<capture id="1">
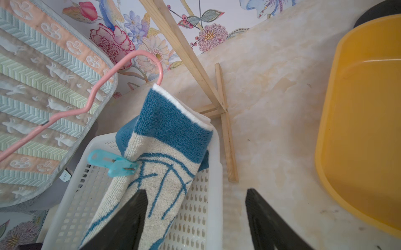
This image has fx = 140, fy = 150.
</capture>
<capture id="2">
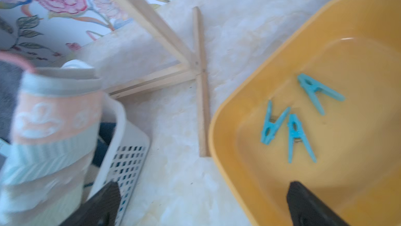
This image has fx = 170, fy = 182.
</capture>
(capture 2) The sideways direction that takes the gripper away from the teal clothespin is left.
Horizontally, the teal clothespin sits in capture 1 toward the left.
